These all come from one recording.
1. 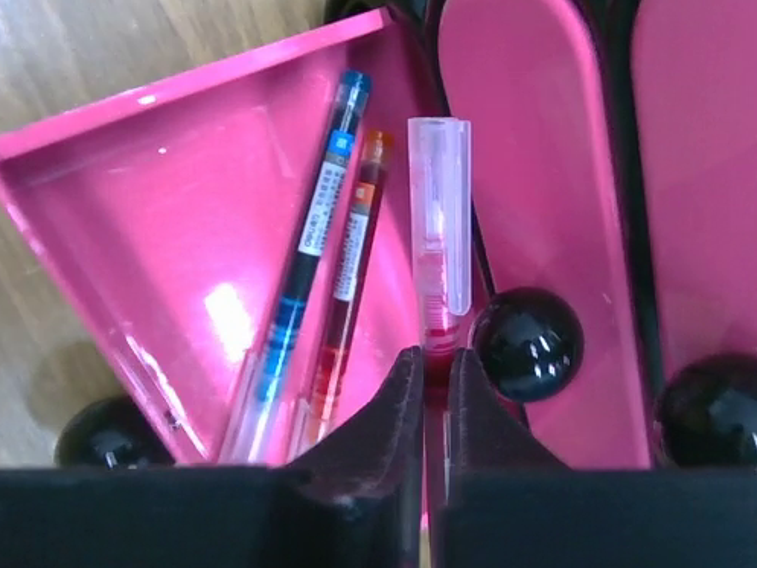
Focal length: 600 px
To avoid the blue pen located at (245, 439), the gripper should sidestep right.
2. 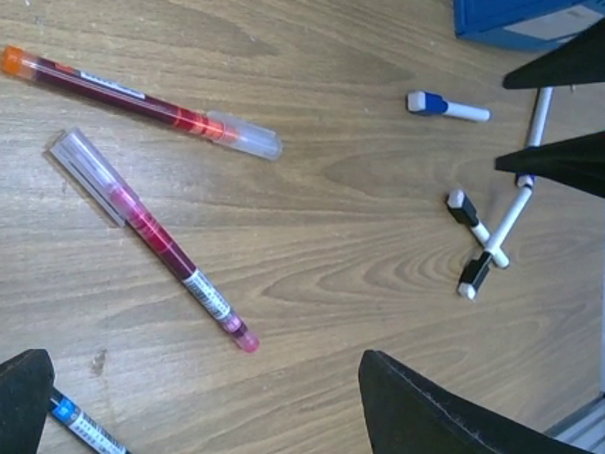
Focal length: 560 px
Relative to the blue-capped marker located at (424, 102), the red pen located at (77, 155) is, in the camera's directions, 19.5 cm left, 7.4 cm down and 15.2 cm back.
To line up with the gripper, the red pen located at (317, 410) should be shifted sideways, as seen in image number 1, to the right.
